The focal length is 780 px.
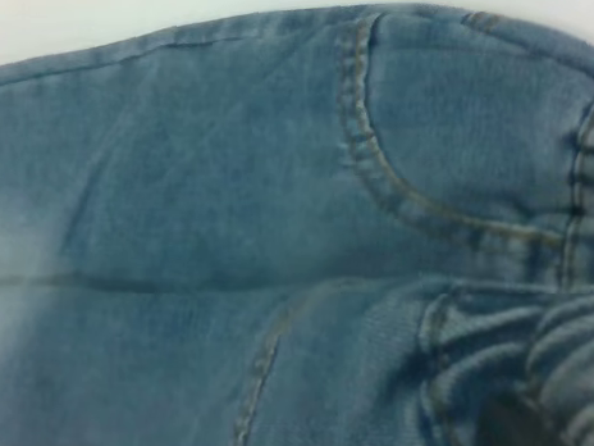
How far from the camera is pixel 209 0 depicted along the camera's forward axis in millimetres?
307

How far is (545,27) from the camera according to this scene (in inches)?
9.12

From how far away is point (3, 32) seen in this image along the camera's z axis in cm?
37.6

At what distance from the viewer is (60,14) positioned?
0.356 m

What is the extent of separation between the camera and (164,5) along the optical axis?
12.60 inches
